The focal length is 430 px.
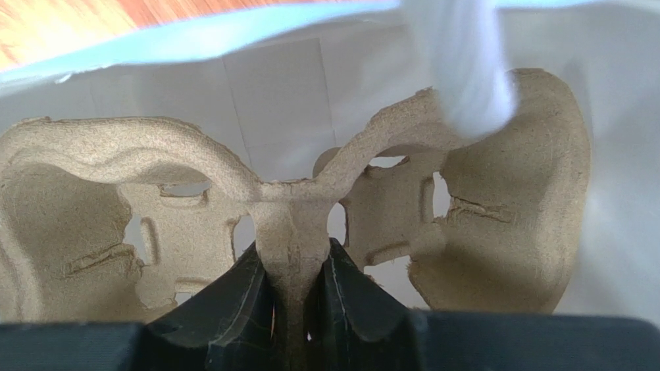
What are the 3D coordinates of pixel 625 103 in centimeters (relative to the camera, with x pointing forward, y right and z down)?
(30.5, 20.0, -5.6)

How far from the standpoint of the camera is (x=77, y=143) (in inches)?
4.11

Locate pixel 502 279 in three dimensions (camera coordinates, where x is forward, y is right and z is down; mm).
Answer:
(160, 63, 35)

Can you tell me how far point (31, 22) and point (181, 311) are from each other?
11.74 inches

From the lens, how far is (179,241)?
154 millimetres

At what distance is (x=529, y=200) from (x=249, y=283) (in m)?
0.104

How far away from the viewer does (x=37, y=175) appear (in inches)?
4.66

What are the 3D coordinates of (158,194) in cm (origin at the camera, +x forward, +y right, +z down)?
(14.7, -6.2, 0.3)

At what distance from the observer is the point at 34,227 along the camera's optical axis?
12.3 centimetres

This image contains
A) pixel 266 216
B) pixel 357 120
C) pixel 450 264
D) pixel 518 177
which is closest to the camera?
pixel 266 216

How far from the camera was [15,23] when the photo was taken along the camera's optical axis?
0.274 meters

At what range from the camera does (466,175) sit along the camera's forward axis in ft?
0.541

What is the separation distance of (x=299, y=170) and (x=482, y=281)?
171mm

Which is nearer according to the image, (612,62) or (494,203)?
(494,203)

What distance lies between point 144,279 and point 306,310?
8.3 centimetres

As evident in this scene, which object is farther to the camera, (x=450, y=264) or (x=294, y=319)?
(x=450, y=264)

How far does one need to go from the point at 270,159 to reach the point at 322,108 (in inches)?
2.03

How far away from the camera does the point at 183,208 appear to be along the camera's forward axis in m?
0.149

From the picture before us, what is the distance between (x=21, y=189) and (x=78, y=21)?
214mm

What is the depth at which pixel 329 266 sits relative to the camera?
0.107 metres

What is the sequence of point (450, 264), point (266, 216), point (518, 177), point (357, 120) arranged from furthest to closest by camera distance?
point (357, 120)
point (450, 264)
point (518, 177)
point (266, 216)

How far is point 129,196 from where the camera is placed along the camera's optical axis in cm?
14.8

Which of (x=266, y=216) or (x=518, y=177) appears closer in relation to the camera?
(x=266, y=216)
